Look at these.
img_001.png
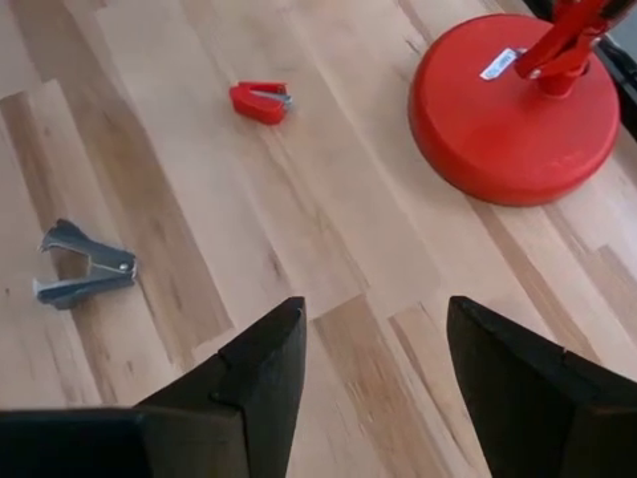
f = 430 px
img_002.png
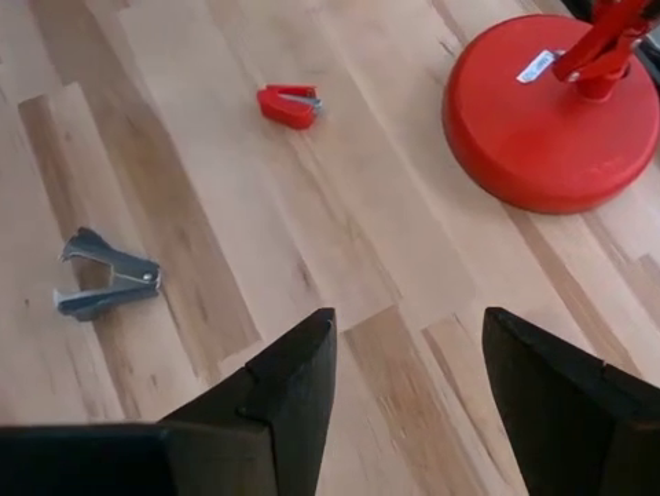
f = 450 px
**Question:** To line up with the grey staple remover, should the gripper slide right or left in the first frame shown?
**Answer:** Left.

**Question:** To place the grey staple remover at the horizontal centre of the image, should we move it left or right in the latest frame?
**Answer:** Right.

